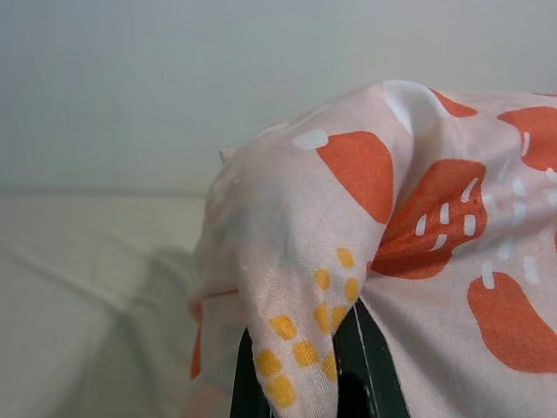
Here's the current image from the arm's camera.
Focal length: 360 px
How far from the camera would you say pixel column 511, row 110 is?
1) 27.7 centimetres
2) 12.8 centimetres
2) 12.8 centimetres
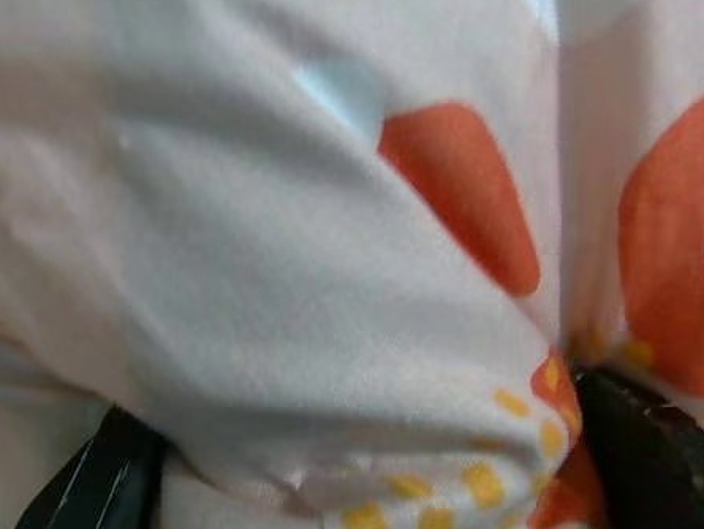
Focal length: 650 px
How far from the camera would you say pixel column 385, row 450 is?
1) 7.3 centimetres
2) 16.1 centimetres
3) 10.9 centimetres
1) 7.3 centimetres
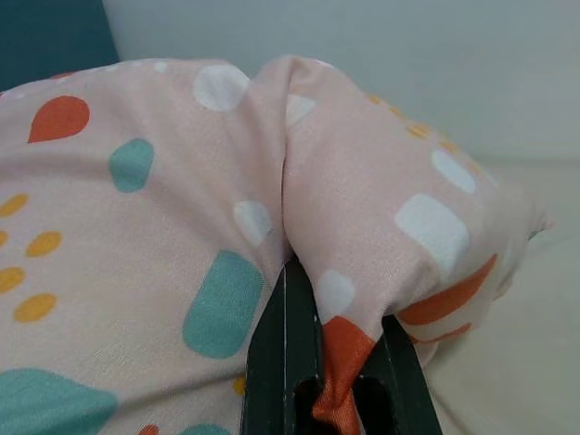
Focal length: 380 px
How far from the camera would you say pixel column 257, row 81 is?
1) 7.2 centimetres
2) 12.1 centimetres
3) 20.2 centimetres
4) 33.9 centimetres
2) 12.1 centimetres
